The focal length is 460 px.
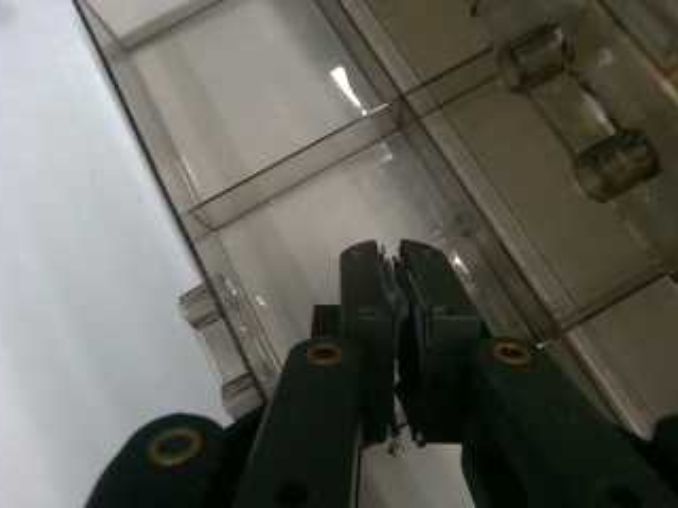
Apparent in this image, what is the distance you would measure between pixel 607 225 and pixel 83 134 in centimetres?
16.4

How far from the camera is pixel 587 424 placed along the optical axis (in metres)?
0.054

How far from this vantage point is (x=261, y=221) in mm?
138

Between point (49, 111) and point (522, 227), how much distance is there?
156 mm

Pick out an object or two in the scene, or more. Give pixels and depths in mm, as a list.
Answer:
- divider [306, 159]: 140 mm

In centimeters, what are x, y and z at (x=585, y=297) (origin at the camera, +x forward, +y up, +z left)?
(12.6, -1.2, -6.9)

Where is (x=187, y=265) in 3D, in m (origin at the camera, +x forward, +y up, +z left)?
(0.137, -0.003, 0.045)

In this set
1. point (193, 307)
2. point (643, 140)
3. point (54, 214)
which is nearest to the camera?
point (643, 140)

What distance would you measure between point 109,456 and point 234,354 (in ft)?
0.141

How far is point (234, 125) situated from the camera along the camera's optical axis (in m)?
0.147

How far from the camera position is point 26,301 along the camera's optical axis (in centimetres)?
13.8

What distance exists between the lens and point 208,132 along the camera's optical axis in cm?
14.7

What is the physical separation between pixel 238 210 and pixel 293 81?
0.047 m

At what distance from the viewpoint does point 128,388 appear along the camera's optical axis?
0.425ft

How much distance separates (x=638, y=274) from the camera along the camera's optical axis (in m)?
0.127

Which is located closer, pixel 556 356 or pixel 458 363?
pixel 458 363

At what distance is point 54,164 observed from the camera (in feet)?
0.487

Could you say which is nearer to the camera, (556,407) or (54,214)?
(556,407)
